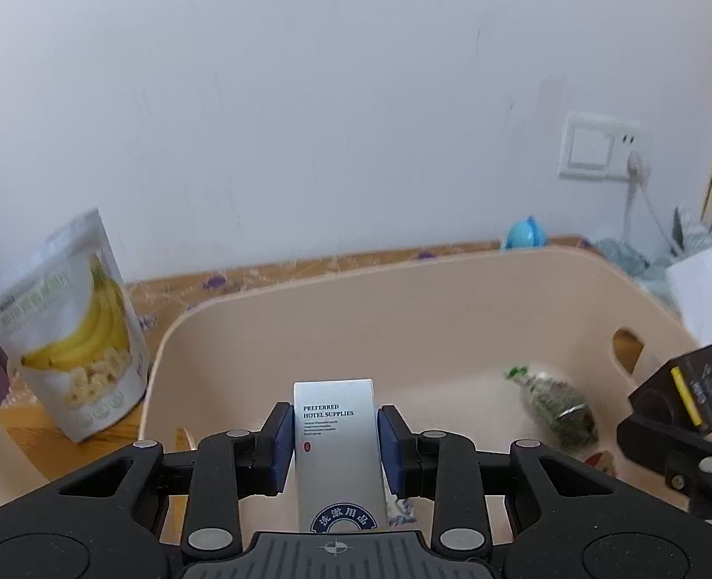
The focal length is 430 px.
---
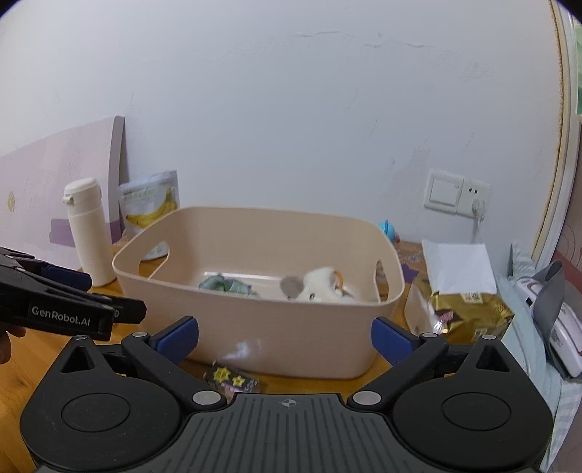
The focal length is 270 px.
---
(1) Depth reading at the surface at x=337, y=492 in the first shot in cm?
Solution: about 12.1 cm
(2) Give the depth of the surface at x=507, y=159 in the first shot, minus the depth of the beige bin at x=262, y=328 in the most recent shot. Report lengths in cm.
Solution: 27.2 cm
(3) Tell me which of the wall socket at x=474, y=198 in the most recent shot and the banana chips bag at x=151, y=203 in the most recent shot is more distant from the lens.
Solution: the wall socket
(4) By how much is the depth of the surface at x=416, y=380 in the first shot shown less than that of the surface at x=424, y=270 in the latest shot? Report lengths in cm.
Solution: 16.5 cm
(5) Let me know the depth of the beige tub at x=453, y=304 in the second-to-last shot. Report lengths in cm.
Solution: about 28.5 cm
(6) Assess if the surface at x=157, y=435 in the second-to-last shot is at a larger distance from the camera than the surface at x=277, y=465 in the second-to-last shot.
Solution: yes
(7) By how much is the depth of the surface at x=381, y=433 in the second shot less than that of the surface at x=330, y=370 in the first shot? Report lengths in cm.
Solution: 24.2 cm
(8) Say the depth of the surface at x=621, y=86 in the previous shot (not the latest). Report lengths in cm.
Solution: about 45.7 cm
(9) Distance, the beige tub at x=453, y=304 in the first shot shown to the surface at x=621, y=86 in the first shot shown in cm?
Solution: about 45.3 cm
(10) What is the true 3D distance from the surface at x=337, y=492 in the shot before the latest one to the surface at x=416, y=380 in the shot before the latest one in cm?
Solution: about 19.9 cm
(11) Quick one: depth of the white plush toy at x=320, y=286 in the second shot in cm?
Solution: about 27.3 cm
